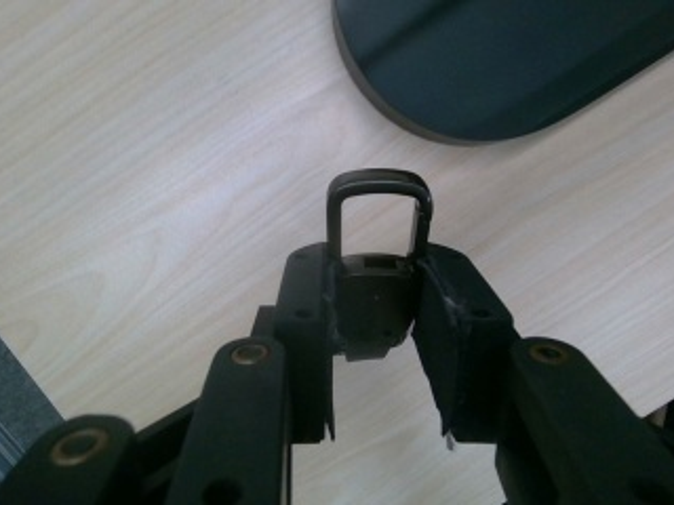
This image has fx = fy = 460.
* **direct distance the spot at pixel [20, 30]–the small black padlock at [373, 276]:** 25.7 centimeters
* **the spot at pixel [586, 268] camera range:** 26.5 centimeters
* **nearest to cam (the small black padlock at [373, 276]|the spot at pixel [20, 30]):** the small black padlock at [373, 276]
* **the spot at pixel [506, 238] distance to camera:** 26.2 centimeters
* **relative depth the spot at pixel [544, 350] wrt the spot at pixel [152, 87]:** -17.4 centimeters
